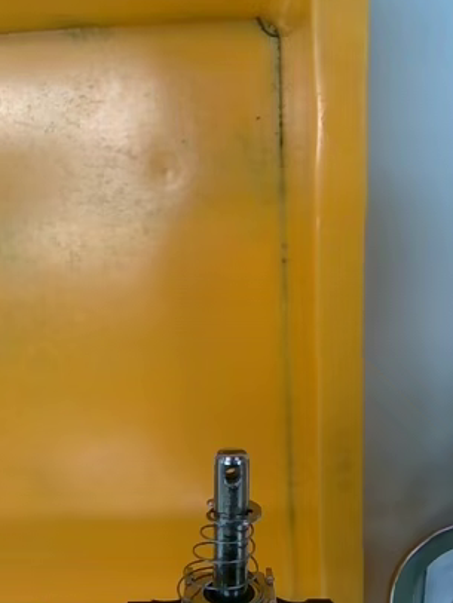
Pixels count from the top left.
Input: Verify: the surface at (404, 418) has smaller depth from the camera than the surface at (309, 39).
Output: no
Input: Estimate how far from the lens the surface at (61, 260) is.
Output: 10.0 in
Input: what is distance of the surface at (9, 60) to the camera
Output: 9.5 in
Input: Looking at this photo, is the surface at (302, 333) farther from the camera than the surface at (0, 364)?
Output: no
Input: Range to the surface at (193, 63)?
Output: 9.4 in
